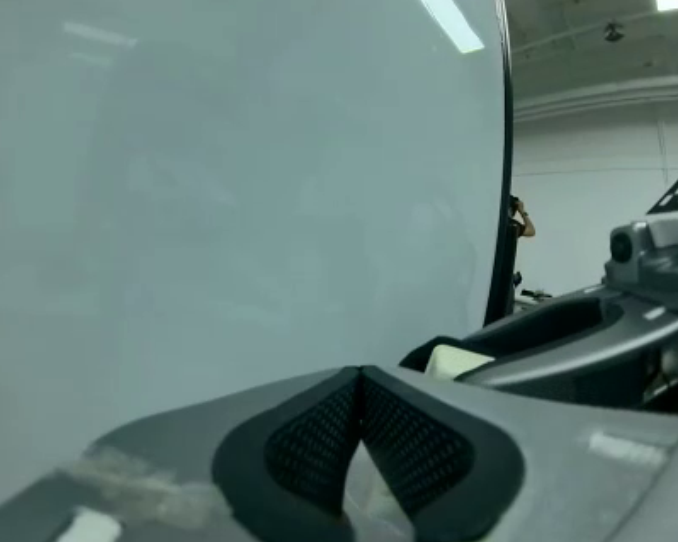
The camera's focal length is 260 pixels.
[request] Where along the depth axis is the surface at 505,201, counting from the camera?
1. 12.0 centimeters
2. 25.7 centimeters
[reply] 2. 25.7 centimeters
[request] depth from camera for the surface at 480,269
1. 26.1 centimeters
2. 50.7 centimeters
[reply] 1. 26.1 centimeters
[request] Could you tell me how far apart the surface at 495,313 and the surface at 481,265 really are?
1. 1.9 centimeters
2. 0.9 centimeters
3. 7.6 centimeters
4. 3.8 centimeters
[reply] 3. 7.6 centimeters
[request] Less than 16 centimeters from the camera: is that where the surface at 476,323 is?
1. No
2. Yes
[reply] 1. No
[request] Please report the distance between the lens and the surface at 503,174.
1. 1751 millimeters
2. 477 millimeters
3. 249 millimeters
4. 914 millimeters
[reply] 3. 249 millimeters
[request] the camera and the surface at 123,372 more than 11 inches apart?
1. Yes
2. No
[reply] 2. No
